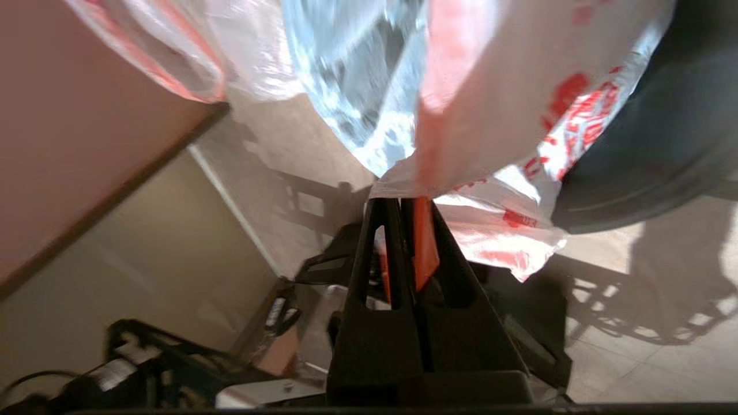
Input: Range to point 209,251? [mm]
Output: Point 209,251 has a depth from the camera of 1073 millimetres.
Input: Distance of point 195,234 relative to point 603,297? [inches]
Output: The 3D distance between point 603,297 and point 195,234 comes to 38.4 inches.
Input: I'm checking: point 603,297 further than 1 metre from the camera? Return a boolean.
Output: False
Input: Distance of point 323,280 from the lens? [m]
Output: Point 323,280 lies at roughly 0.567 metres from the camera.
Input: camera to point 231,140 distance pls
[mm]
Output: Seen from the camera, point 231,140 lies at a depth of 848 millimetres.
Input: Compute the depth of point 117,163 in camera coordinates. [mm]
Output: Point 117,163 has a depth from the camera of 583 millimetres.
